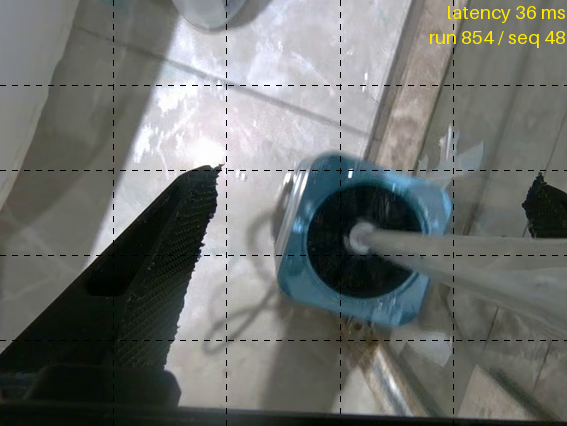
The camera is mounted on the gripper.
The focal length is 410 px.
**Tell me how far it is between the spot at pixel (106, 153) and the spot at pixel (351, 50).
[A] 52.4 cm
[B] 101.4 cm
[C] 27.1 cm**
C

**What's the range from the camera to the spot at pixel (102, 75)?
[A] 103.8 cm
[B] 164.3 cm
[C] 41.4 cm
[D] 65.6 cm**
C

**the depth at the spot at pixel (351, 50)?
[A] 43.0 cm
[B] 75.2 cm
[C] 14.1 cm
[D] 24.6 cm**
A

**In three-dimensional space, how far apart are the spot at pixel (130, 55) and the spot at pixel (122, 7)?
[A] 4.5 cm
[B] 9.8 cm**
A

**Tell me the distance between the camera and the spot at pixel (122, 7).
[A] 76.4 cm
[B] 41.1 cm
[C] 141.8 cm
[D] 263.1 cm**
B

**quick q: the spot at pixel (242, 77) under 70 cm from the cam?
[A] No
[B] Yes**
B

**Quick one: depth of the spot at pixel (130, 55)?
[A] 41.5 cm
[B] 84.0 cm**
A

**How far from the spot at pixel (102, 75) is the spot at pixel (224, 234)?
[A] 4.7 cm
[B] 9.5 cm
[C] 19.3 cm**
C

